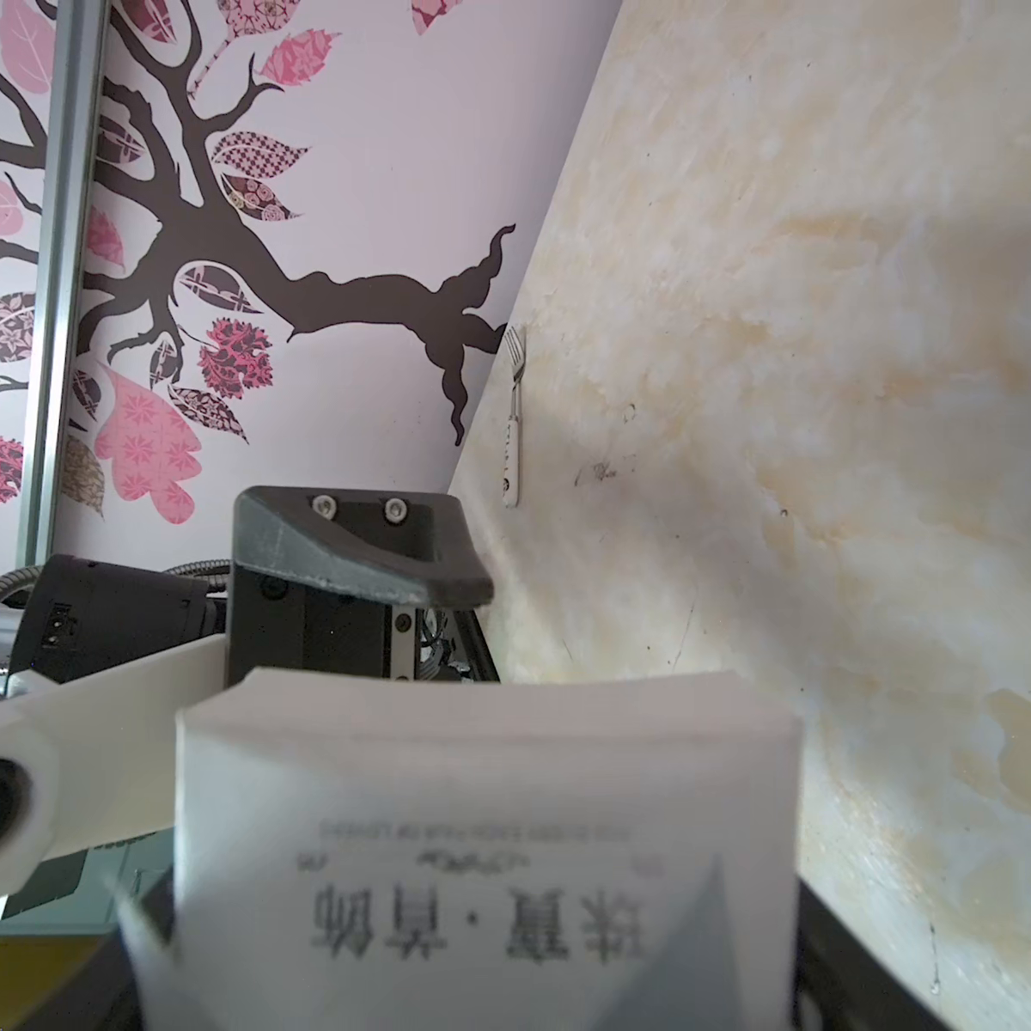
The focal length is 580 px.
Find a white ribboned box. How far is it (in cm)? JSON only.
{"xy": [430, 889], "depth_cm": 6.1}
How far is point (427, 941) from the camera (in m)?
0.06
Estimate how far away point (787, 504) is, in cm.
25.8
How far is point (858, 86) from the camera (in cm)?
27.1
